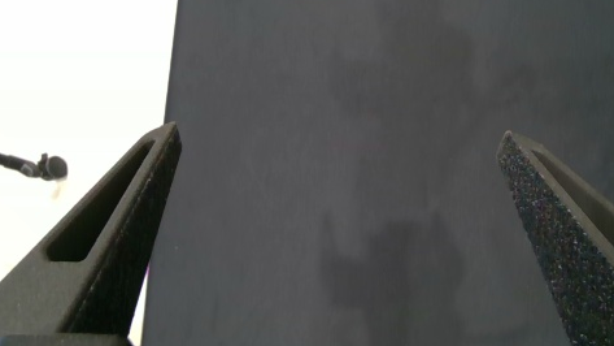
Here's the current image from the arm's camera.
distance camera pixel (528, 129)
That's 384 millimetres.
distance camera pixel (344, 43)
That's 432 millimetres.
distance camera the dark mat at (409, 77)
That's 413 millimetres.
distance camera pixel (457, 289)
That's 387 millimetres.
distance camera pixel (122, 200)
That's 90 millimetres.
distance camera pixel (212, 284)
That's 441 millimetres.
